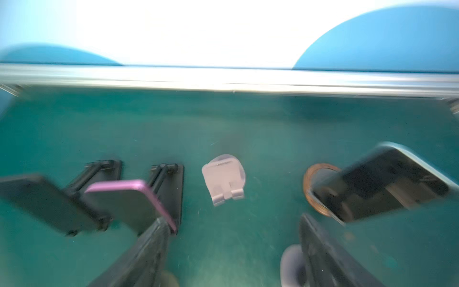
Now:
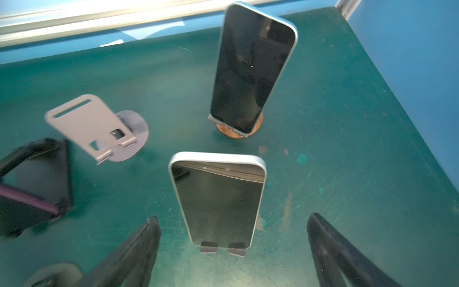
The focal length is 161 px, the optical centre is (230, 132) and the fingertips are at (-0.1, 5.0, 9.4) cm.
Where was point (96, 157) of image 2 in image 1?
[212, 196]
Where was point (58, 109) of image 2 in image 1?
[210, 164]
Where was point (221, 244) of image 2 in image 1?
out of view
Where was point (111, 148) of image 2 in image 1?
[223, 192]
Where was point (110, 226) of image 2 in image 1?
[205, 255]
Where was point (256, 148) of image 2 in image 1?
[342, 231]
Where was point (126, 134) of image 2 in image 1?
[238, 186]
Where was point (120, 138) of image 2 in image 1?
[232, 187]
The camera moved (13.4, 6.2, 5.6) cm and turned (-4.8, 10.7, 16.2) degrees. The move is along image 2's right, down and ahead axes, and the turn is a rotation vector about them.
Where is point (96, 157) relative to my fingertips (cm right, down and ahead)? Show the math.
In image 1: (212, 196)
Lens distortion: small
Corrected for the turn = (212, 196) rotated by (4.8, -10.7, -16.2) degrees = (199, 189)
Shift in x = 199 - 96 = 103 px
Pixels from centre = 199 - 230 = -31 px
Depth = (focal length · move right - pixels from centre · move ahead) / shift = (161 · 13.4 - (-31) · 5.6) / 103 = (2157.4 - (-173.6)) / 103 = 2331 / 103 = 22.6 cm
Right of the camera ≈ -18.8 cm
Down from the camera ≈ 3.3 cm
Offset = (right, down, depth) - fingertips = (-18.8, 3.3, 22.6) - (-0.1, 5.0, 9.4) = (-18.7, -1.7, 13.2) cm
Is that point where the fingertips would close? no
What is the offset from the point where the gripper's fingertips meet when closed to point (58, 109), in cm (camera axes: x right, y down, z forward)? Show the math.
In image 1: (210, 164)
Lens distortion: small
Corrected for the turn = (210, 164) rotated by (4.8, -10.7, -16.2) degrees = (188, 160)
Shift in x = 188 - 58 = 130 px
Pixels from centre = 188 - 230 = -42 px
Depth = (focal length · move right - pixels from centre · move ahead) / shift = (161 · 13.4 - (-42) · 5.6) / 130 = (2157.4 - (-235.2)) / 130 = 2392.6 / 130 = 18.4 cm
Right of the camera ≈ -19.8 cm
Down from the camera ≈ -2.4 cm
Offset = (right, down, depth) - fingertips = (-19.8, -2.4, 18.4) - (-0.1, 5.0, 9.4) = (-19.7, -7.4, 9.0) cm
Is that point where the fingertips would close? no
